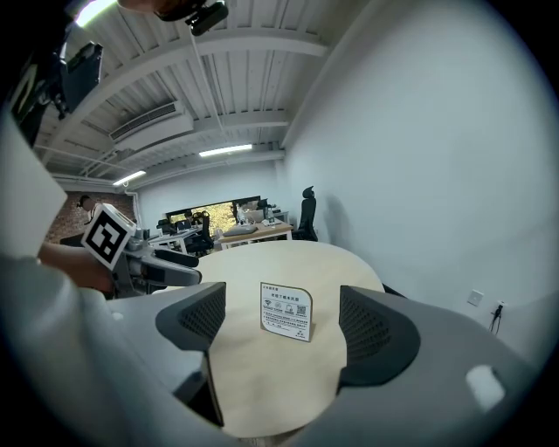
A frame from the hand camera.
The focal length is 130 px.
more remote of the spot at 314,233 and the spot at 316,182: the spot at 316,182
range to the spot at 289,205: 3.9 m
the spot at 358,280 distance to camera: 0.4 m
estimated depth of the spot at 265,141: 3.6 m
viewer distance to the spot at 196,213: 3.4 m
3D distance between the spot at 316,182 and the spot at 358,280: 2.0 m
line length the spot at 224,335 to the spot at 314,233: 1.7 m
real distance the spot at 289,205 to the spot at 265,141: 2.1 m
